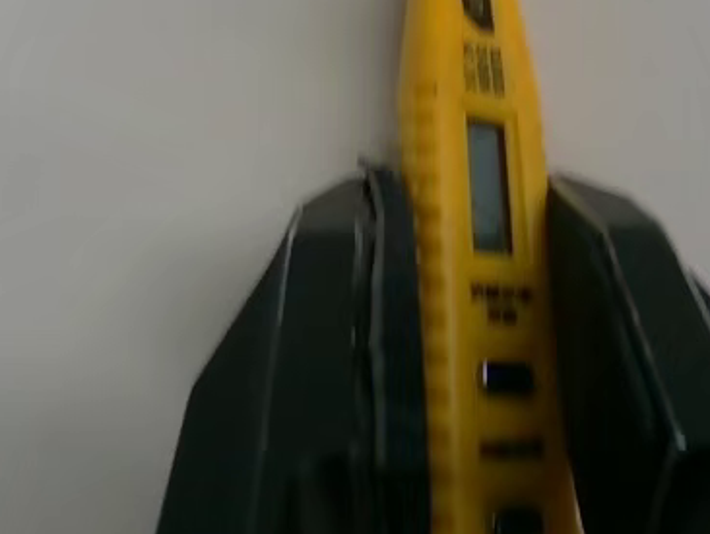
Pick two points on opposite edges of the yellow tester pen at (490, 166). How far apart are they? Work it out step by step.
True size: about 1.7 cm
Edge pixels: (404, 172), (543, 163)
Size in the image = sqrt((543 - 404)^2 + (172 - 163)^2) = 139 px
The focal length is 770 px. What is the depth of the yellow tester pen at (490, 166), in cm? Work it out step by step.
Distance = focal length * true size / size in the image = 770 * 1.7 / 139 = 9.4 cm
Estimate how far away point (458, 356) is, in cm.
8.0
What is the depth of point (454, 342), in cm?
8.0
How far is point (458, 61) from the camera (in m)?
0.094
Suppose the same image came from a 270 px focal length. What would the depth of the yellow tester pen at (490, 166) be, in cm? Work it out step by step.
Distance = focal length * true size / size in the image = 270 * 1.7 / 139 = 3.3 cm
